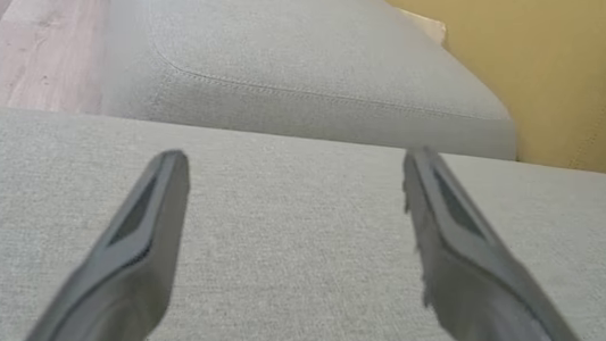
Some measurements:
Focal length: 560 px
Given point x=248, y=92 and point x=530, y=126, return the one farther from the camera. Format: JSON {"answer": "point x=530, y=126"}
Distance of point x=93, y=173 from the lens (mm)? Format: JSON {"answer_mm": 346}
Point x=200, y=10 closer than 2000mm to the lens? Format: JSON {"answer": true}
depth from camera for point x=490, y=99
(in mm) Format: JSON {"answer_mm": 820}
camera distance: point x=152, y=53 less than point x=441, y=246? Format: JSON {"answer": false}
